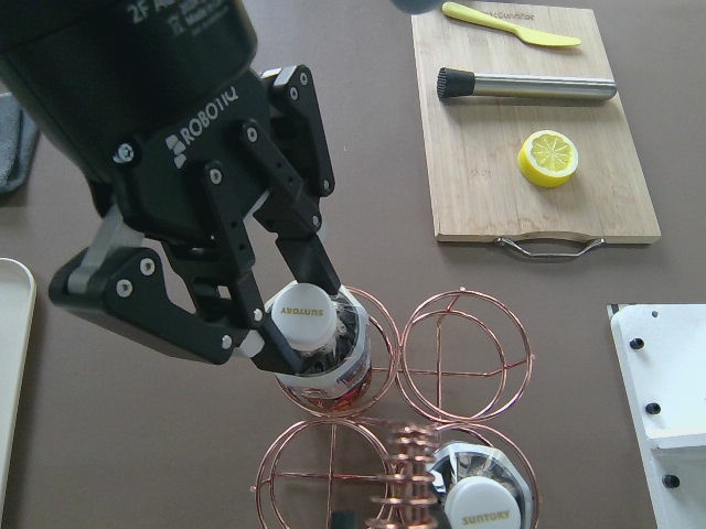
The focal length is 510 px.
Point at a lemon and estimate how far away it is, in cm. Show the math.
Location: (547, 159)
Endpoints: (527, 179), (569, 137)
Span in pixels = sqrt((569 - 527)^2 + (179 - 137)^2) = 59 px
True span ≈ 6.7 cm
Depth = focal length * true span / span in pixels = 510 * 6.7 / 59 = 57.9 cm
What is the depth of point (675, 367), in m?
0.482
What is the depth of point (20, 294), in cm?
45.5
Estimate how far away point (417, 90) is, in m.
0.597
